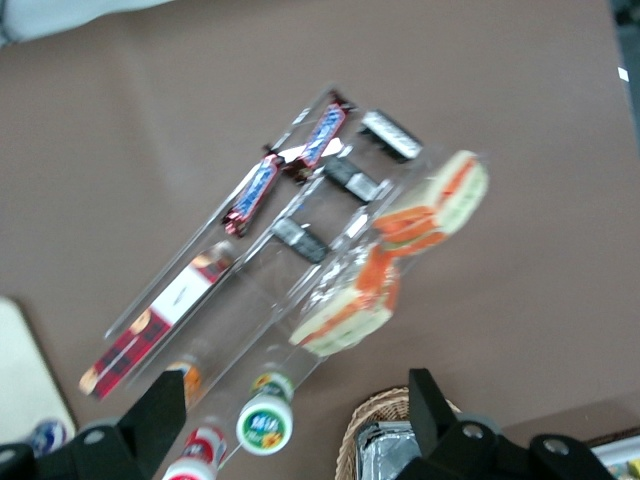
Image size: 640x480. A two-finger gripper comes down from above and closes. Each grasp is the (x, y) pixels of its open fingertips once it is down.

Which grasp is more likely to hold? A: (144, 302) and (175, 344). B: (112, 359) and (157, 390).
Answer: A

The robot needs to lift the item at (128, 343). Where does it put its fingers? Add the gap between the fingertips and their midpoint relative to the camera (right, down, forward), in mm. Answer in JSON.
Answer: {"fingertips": [[142, 307], [177, 339]], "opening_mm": 66, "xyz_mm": [-227, 115, 530]}

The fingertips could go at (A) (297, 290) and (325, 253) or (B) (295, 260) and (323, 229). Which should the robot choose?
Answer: B

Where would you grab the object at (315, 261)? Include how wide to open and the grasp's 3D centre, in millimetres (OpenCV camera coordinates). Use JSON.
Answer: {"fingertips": [[289, 255], [314, 223]], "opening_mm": 52, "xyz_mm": [-29, -2, 496]}

